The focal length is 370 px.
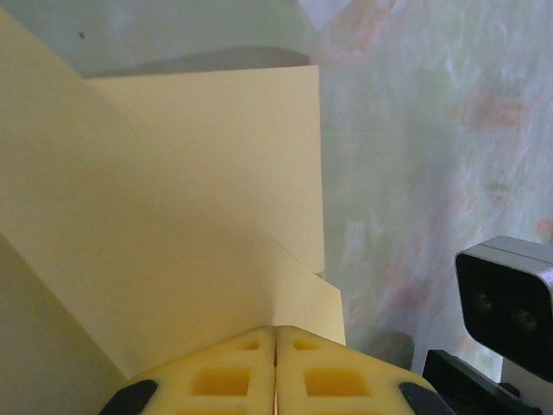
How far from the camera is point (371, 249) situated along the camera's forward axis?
131mm

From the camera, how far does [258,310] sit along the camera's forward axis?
0.289 feet

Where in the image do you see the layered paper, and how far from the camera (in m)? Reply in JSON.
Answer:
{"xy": [187, 197], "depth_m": 0.069}

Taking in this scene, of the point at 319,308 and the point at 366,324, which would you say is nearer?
the point at 319,308

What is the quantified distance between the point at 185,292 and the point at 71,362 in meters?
0.022

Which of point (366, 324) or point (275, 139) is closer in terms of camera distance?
point (275, 139)

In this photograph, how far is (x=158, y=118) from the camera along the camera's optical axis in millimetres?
63

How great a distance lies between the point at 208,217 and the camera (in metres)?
0.074

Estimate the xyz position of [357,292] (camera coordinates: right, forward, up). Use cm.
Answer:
(2.8, 13.0, -3.0)

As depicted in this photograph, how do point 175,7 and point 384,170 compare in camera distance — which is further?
point 384,170

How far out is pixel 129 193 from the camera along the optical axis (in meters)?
0.061

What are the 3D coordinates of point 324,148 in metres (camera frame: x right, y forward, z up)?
(0.013, 0.101, 0.016)

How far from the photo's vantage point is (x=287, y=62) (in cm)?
8.5

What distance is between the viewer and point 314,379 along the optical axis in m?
0.071

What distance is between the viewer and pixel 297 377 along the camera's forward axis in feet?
0.217

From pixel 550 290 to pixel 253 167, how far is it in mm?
111

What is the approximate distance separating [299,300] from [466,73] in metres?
0.134

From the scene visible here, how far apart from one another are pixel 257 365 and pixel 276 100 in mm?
55
